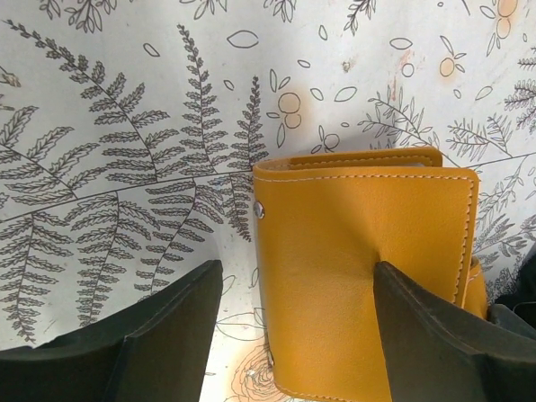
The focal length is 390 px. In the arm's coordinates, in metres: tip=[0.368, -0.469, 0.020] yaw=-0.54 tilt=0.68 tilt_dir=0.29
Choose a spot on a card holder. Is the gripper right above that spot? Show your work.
Card holder: pixel (352, 243)
Spot straight below the gripper: (296, 267)
Error right in the image ≈ 0.018 m
Error up in the image ≈ 0.011 m
Image right, in the arm's axes = (cos(yaw), sin(yaw)) = (cos(-0.54), sin(-0.54)) = (0.858, -0.514)
Image up, in the arm's axes = (-sin(yaw), cos(yaw)) = (0.514, 0.858)
Move = error right × image right + error up × image up = 0.018 × (0.858, -0.514) + 0.011 × (0.514, 0.858) = (0.021, 0.000) m
Goal = tip + move = (0.368, -0.469) + (0.021, 0.000) = (0.389, -0.469) m
Length of the move = √(0.021² + 0.000²) = 0.021 m
Lined up (within 0.02 m)? 0.021 ≥ 0.02, so no
